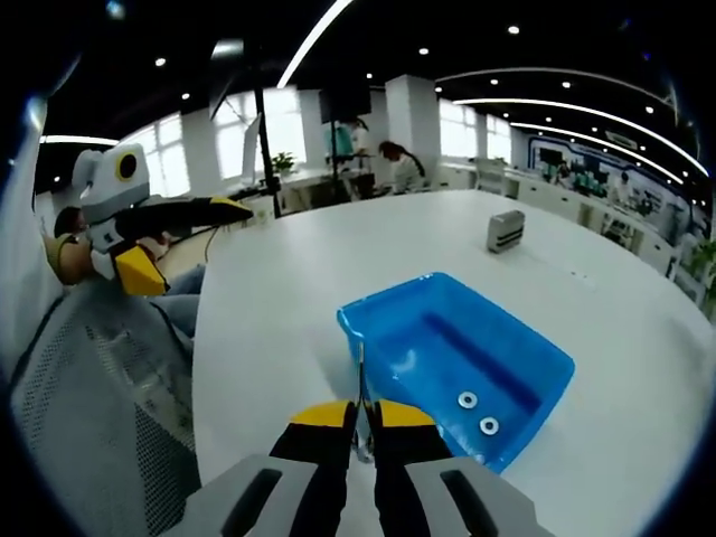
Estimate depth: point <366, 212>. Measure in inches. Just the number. 25.6
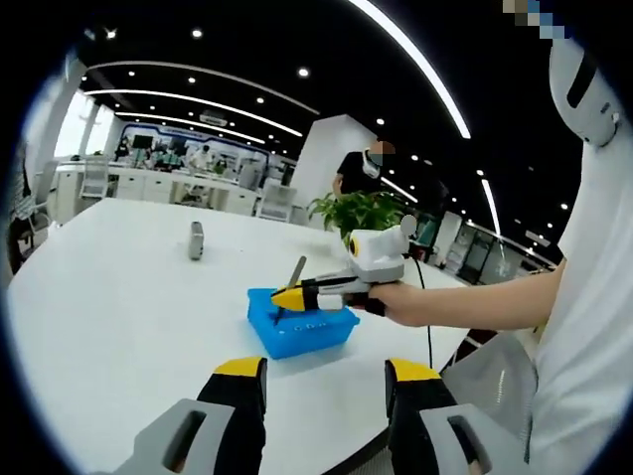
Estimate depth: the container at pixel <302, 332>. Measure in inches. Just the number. 10.4
